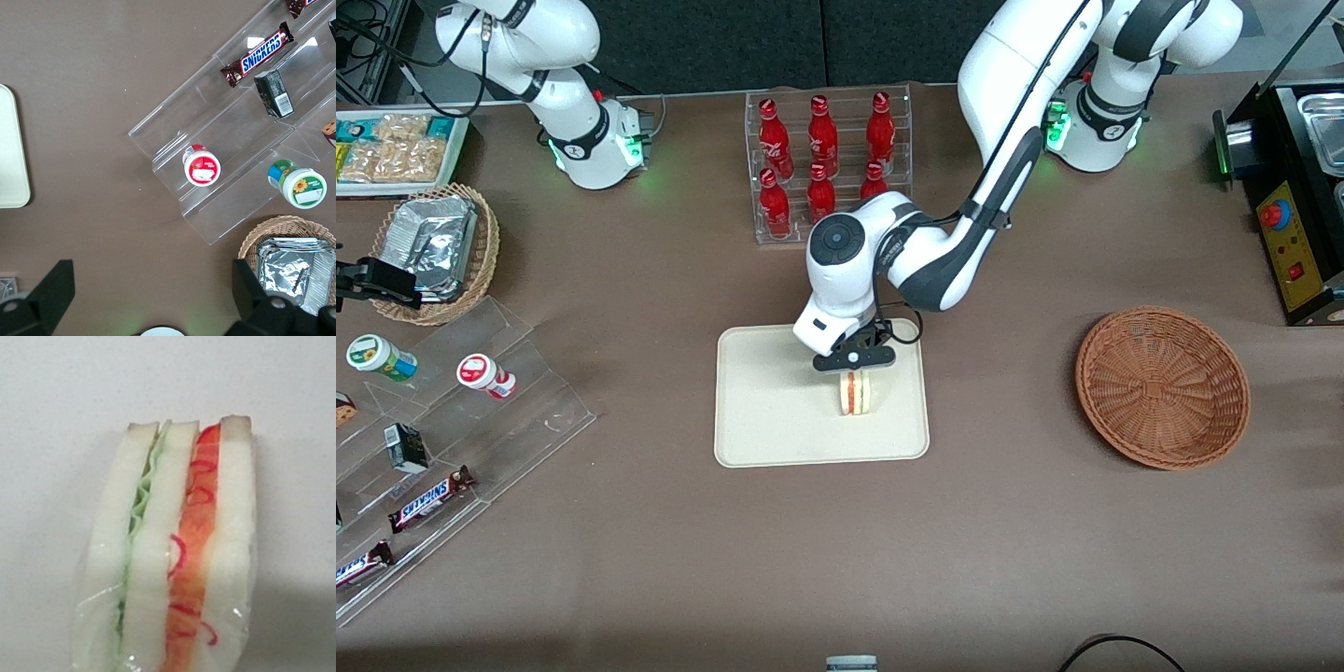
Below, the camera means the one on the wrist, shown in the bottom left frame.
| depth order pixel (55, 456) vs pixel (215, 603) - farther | pixel (55, 456) |
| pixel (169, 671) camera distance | 0.13m |
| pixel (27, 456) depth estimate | 0.22m |
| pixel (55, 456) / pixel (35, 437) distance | 0.01m |
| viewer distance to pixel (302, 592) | 0.21m |
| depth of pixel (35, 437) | 0.22m |
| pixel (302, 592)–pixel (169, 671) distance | 0.09m |
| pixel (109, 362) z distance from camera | 0.21m |
